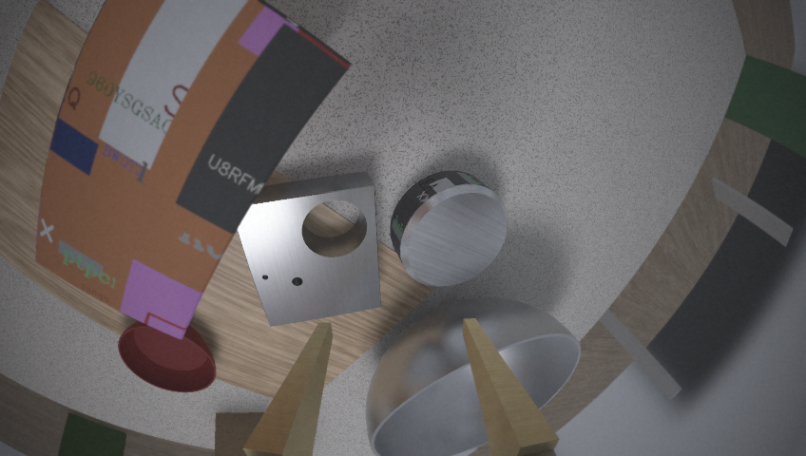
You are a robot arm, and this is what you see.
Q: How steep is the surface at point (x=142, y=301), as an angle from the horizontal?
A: 0°
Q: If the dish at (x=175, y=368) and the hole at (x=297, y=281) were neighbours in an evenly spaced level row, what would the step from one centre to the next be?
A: 155 millimeters
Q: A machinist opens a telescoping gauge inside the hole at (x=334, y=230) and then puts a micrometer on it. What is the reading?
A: 41 millimeters
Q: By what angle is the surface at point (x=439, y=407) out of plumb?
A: 32°
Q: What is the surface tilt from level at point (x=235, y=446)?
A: 90°
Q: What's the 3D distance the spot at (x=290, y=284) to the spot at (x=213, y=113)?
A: 173 millimeters
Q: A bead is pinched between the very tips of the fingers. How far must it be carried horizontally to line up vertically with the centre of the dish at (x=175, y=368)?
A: 206 millimeters
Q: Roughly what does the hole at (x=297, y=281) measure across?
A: 8 millimeters
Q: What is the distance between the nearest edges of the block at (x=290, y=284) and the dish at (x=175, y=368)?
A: 66 millimeters
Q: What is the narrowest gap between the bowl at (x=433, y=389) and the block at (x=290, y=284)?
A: 33 millimeters
